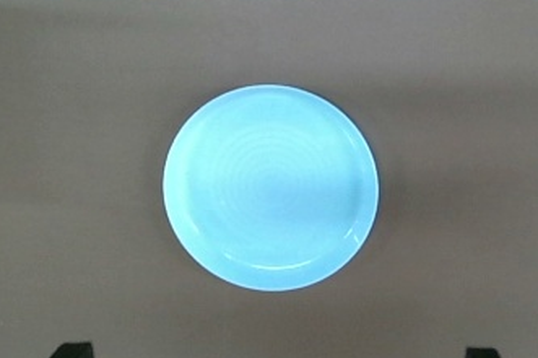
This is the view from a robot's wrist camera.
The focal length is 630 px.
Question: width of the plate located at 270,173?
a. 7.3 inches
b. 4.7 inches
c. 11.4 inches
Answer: a.

